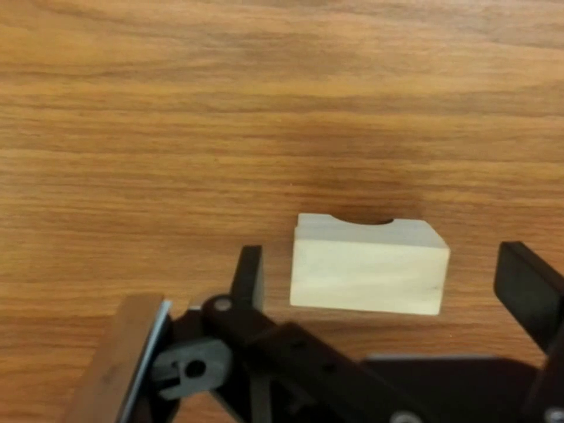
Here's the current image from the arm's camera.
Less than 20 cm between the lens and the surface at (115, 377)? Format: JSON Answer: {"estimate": true}
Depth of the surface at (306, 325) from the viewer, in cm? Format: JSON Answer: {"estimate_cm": 23.4}
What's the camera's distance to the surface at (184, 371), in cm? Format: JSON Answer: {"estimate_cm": 11.4}
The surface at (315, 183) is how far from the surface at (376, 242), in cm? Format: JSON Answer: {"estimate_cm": 5.3}
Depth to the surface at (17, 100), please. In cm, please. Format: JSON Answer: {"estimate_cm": 21.0}
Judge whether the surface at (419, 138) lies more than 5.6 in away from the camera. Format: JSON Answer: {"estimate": true}
